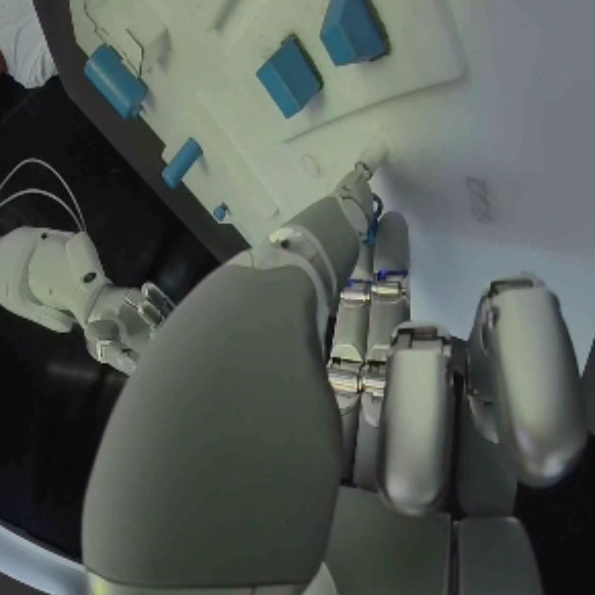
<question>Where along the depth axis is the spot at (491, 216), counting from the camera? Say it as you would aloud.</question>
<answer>ten centimetres</answer>
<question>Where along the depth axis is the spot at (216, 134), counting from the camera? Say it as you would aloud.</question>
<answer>twenty centimetres</answer>
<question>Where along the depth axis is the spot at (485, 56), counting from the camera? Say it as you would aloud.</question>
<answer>six centimetres</answer>
